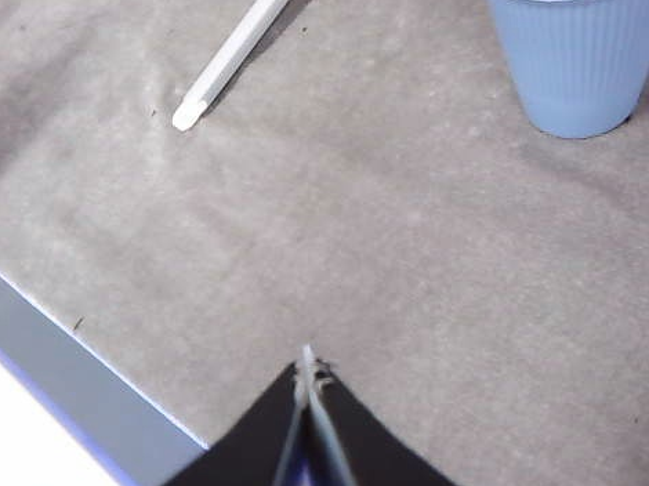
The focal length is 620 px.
Measured point to point, the brush handle located at (249, 32) and the cup located at (580, 25) are twenty-five centimetres apart.
From the viewpoint of this photo, point (57, 36) is fifty-two centimetres away.
The distance between the camera and the cup located at (580, 25) comes out to twenty-three centimetres.
The range from the camera to the brush handle located at (249, 32) is forty-three centimetres.
Point (78, 419) lies at roughly thirty-six centimetres from the camera.
The depth of point (310, 472) is twelve centimetres.
Point (409, 465) lies at roughly nine centimetres from the camera.
